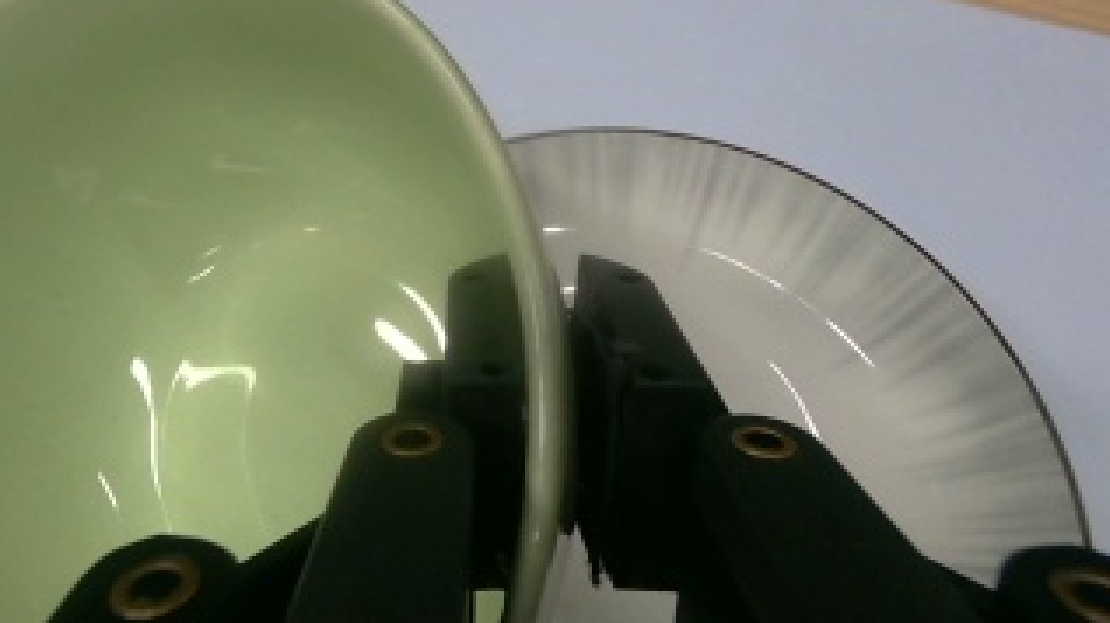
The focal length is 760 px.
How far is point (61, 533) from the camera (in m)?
0.164
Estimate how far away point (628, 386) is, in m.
0.075
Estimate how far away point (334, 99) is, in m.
0.143
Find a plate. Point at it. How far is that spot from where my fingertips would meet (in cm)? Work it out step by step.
Where the fingertips would meet: pixel (528, 330), depth ≈ 11.2 cm
Plate: pixel (849, 348), depth ≈ 18.4 cm
Forward = object depth - fingertip depth = 18.4 - 11.2 = 7.2 cm
Right of the fingertips ≈ 8.4 cm
Down from the fingertips ≈ 0.9 cm
Distance = √(forward² + right² + down²) = √(7.2² + 8.4² + 0.9²) = 11.1 cm
